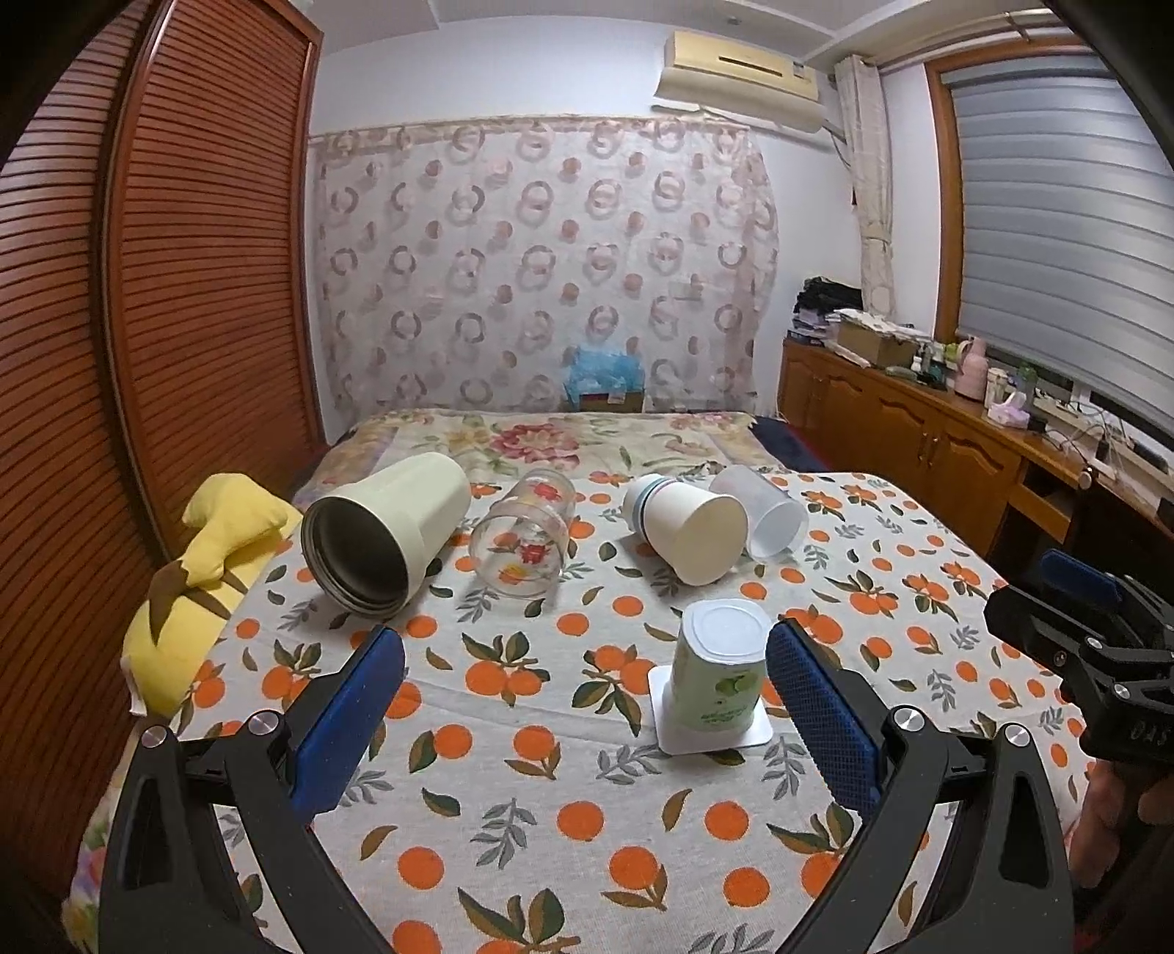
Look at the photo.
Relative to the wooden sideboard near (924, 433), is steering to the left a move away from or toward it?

Away from.

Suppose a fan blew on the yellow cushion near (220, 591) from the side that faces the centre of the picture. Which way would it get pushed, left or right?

Left.

